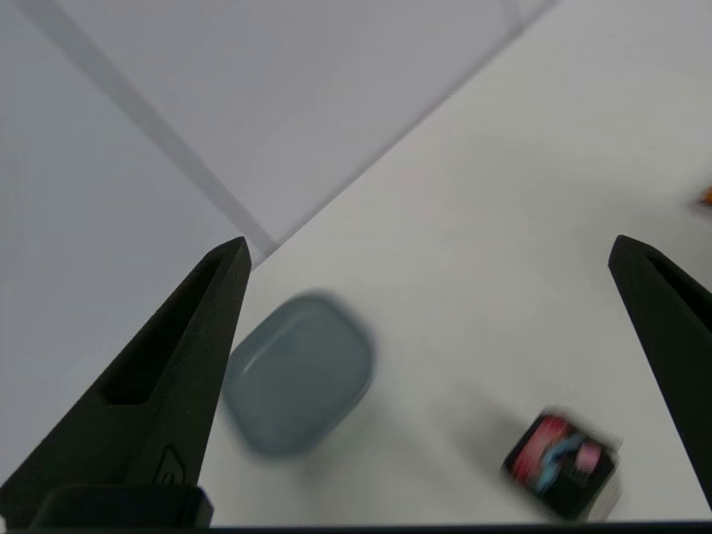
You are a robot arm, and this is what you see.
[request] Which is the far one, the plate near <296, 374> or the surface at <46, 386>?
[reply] surface at <46, 386>
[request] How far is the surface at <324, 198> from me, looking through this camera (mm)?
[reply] 560
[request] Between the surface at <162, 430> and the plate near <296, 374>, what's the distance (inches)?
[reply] 14
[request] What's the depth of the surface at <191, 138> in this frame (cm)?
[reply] 45
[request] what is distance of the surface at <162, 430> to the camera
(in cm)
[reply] 7
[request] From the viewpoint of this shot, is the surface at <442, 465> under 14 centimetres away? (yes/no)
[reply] No.
